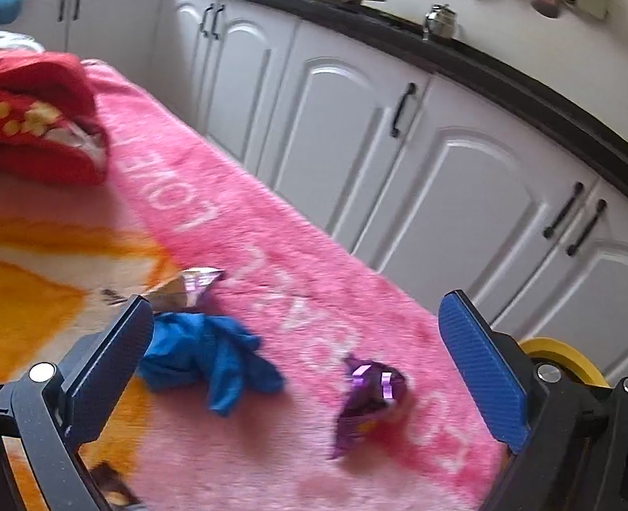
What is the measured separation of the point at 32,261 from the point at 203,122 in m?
1.143

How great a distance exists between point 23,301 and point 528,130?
0.749m

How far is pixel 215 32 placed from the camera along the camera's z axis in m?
0.986

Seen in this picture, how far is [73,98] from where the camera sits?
259 mm

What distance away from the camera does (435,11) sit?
869mm

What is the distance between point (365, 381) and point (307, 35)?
2.817 feet

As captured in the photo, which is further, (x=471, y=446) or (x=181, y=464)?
(x=471, y=446)

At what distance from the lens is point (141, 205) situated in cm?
28.5

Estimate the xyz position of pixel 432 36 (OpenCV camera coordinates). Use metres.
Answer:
(0.396, -0.684, 0.924)

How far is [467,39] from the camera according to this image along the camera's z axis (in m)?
0.979

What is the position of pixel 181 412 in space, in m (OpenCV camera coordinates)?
(-0.074, 0.093, 0.179)

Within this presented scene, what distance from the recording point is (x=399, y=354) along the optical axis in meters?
0.265

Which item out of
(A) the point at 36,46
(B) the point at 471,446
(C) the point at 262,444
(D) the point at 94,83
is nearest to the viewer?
(C) the point at 262,444

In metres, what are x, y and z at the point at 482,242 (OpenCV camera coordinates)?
(0.358, -0.018, 0.691)

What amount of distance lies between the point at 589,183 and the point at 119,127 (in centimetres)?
76.4

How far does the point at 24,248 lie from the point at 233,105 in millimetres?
988

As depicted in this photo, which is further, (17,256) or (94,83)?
(94,83)

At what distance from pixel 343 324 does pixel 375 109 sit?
0.618 metres

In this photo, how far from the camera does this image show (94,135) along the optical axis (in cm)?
25.9

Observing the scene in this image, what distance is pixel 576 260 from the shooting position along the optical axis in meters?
0.557

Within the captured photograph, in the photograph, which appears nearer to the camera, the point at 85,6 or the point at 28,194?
the point at 28,194

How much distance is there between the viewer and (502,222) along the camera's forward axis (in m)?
0.646

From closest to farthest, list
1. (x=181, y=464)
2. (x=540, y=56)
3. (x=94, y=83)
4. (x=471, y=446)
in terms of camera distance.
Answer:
(x=181, y=464) → (x=471, y=446) → (x=94, y=83) → (x=540, y=56)
